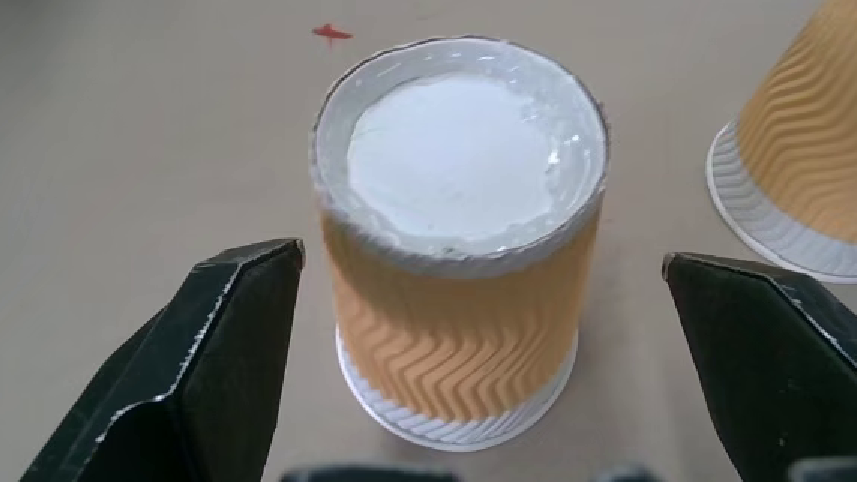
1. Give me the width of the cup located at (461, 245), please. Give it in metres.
I'd put it at 0.056 metres.
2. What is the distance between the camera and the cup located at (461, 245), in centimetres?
About 10.0 centimetres from the camera.
